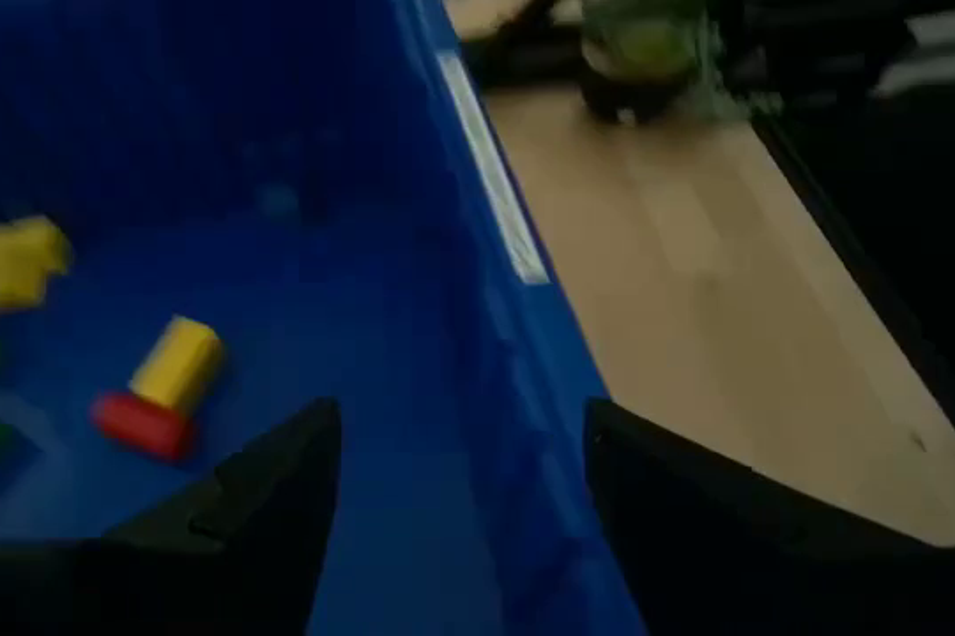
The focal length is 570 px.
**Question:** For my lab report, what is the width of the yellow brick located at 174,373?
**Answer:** 4.3 cm, roughly.

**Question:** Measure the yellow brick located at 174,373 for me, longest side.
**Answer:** I'd say 6.3 cm.

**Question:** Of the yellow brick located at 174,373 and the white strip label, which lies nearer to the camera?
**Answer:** The white strip label, I think.

